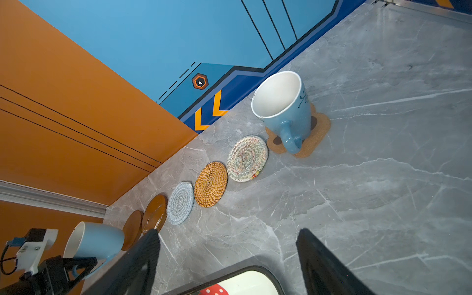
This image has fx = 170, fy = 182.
The estimated distance from the light blue cup at pixel (279, 105) to the brown disc at pixel (212, 180) is 0.23 m.
The longest side of the light blue cup at pixel (279, 105) is approximately 0.11 m.
In this photo, of the brown disc at pixel (212, 180) and the light blue cup at pixel (279, 105), the more distant one is the brown disc.
